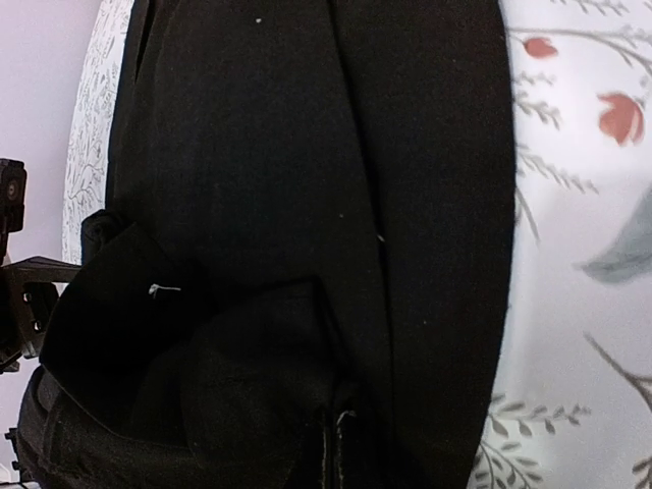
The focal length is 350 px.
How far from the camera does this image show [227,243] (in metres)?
0.123

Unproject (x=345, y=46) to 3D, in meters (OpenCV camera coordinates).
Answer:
(0.005, -0.056, 0.089)

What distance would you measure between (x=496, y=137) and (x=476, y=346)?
4.8 cm

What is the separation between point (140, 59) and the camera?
0.612 ft

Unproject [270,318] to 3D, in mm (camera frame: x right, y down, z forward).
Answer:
(-18, 24, 108)

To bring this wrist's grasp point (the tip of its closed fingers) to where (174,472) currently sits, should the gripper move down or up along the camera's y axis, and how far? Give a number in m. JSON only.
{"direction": "down", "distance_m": 0.037}

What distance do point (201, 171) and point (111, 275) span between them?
2.46 inches

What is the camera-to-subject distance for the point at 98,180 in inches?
11.03

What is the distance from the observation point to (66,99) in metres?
0.455

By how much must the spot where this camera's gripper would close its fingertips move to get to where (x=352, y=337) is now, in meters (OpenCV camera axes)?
(0.005, -0.026, -0.001)

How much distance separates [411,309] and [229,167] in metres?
0.079

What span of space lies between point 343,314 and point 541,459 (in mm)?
66

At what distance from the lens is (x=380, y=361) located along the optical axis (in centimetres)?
8.7

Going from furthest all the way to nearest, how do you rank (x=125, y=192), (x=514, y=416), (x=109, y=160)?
(x=109, y=160), (x=125, y=192), (x=514, y=416)

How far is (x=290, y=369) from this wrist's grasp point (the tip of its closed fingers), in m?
0.020

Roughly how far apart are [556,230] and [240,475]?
0.121 m

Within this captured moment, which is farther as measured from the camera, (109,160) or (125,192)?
(109,160)

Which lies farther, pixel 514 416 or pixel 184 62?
pixel 184 62

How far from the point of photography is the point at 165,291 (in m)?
0.143

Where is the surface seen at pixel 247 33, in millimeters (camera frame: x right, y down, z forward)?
(-30, -77, 109)

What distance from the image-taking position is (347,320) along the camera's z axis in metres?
0.094

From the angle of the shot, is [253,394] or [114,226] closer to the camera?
[253,394]

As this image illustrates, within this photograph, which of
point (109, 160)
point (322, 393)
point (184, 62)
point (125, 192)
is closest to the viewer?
point (322, 393)

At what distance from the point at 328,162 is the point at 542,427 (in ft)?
0.288

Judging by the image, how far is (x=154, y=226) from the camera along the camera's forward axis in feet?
0.532

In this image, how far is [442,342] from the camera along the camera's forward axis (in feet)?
0.254

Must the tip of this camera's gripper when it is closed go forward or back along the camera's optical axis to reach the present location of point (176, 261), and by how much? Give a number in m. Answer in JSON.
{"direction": "forward", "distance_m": 0.053}
